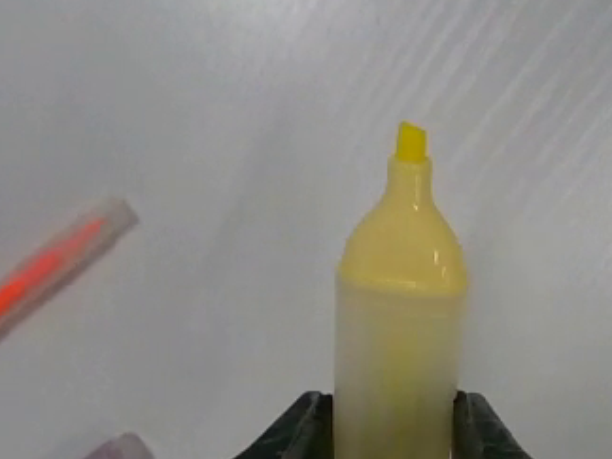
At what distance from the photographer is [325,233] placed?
205 mm

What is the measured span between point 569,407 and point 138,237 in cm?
13.0

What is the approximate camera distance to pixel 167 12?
0.206m

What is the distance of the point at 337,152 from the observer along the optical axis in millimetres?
202

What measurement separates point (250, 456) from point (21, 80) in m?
0.146

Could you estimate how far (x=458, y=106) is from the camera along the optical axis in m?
0.195

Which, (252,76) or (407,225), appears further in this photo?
(252,76)

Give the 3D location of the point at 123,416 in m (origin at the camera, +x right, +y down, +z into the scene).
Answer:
(-0.053, 0.055, 0.221)

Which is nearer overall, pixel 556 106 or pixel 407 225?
pixel 407 225

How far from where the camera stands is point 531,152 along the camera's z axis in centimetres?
19.3

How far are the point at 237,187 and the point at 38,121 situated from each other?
0.055 meters

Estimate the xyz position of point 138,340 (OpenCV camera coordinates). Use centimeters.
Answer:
(-4.7, 3.2, 21.8)

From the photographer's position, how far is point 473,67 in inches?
7.62

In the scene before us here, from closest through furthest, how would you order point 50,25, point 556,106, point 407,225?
point 407,225 → point 556,106 → point 50,25

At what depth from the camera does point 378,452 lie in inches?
5.34

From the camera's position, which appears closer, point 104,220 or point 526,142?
point 526,142

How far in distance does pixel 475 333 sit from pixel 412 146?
3.69 inches

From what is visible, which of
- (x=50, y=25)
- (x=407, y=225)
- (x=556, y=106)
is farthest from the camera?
(x=50, y=25)

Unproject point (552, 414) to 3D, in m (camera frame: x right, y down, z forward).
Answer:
(0.070, 0.052, 0.199)

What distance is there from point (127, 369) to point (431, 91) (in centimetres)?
11.6

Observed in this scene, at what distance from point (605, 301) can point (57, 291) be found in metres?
0.153

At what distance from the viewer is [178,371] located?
0.217m

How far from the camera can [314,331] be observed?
0.209 metres
